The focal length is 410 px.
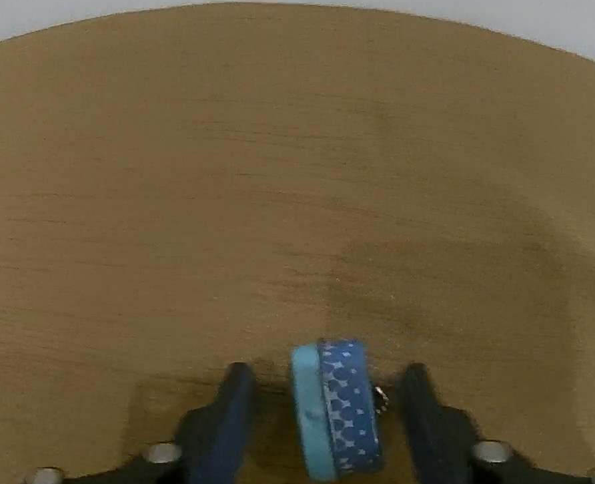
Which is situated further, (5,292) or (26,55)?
(26,55)

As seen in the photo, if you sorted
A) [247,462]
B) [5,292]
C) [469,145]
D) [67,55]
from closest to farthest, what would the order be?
1. [247,462]
2. [5,292]
3. [469,145]
4. [67,55]

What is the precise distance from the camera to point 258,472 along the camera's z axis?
102mm

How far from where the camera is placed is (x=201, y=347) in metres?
0.120

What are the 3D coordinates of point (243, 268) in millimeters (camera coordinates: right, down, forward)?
(-17, 9, 132)

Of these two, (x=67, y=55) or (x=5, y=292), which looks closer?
(x=5, y=292)

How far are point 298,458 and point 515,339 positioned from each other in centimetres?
7.9

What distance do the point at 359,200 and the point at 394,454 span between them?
0.281 ft

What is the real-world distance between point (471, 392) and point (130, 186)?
0.462 ft

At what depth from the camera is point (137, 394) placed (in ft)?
0.368

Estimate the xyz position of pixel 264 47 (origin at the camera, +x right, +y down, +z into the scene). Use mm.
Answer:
(-18, -97, 189)

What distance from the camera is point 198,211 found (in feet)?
0.467

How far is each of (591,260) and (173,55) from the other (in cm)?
21.5

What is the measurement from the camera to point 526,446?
0.102 metres

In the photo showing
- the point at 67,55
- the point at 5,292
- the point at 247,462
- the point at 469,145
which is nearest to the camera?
the point at 247,462

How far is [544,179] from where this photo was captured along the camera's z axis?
15.1cm

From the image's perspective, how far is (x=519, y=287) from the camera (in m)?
0.128

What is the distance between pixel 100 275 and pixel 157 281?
22mm

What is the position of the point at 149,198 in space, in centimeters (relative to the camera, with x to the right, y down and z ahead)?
(-5.5, -1.7, 14.5)

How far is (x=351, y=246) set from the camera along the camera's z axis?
136mm

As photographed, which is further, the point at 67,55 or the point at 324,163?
the point at 67,55

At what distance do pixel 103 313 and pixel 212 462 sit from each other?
74 mm

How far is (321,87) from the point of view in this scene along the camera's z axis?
17.4cm
